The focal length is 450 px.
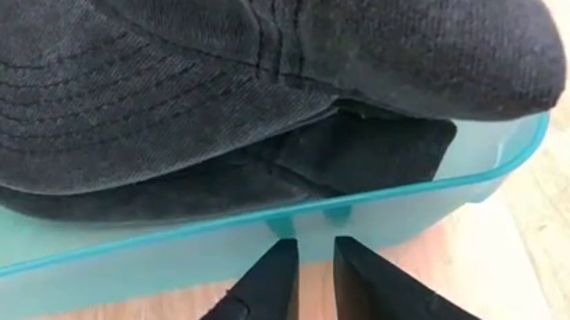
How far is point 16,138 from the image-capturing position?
0.134 meters

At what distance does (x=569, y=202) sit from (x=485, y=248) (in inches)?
1.30

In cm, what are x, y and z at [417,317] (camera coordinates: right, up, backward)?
(1.9, -2.3, -6.5)

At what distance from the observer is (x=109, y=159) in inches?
5.10

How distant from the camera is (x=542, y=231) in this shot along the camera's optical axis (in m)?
0.150

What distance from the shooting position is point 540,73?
8.2 centimetres

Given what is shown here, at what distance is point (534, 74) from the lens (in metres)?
0.082

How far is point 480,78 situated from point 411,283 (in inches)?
1.51

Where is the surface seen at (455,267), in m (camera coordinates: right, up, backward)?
(0.055, -0.035, -0.148)

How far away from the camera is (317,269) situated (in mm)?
153

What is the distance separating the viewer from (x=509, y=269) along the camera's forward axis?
14.6 centimetres

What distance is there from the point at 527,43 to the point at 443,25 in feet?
0.050

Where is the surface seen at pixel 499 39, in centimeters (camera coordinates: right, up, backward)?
(3.7, 2.1, -8.0)

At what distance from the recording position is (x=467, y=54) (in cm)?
8.1

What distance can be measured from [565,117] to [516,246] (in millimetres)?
54

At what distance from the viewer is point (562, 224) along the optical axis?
0.150 m

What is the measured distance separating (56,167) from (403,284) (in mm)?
107

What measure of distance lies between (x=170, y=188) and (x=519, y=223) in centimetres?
11.7
